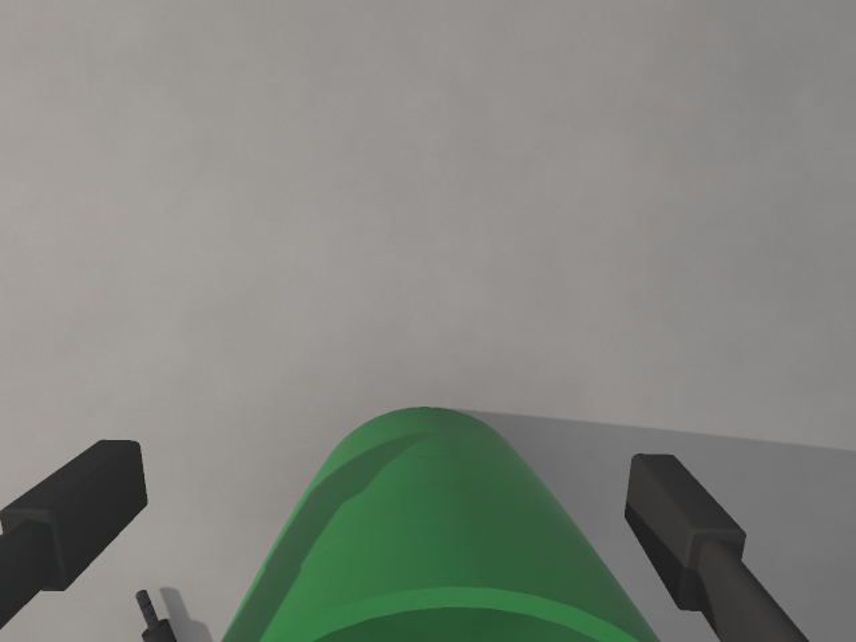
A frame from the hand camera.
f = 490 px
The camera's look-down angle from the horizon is 85 degrees.
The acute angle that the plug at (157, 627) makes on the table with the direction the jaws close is 70 degrees.
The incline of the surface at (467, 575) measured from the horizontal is 90 degrees.
